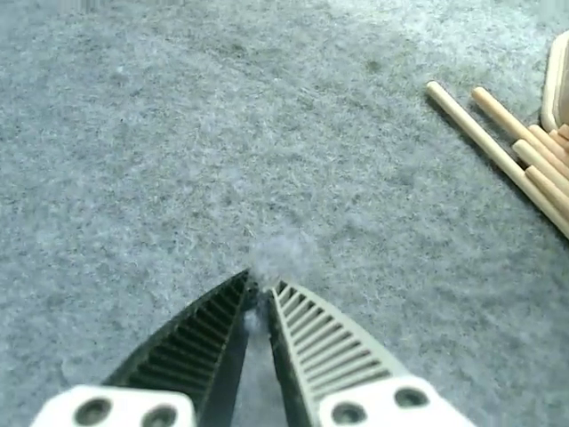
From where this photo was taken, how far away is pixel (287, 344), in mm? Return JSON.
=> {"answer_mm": 100}
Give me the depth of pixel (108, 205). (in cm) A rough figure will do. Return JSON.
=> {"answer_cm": 17}
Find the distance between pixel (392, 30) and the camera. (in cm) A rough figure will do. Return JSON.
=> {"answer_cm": 21}
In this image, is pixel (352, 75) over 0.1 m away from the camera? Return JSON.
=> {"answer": true}
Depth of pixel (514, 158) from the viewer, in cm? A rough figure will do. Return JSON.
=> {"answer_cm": 18}
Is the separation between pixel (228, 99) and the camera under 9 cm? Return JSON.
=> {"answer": false}
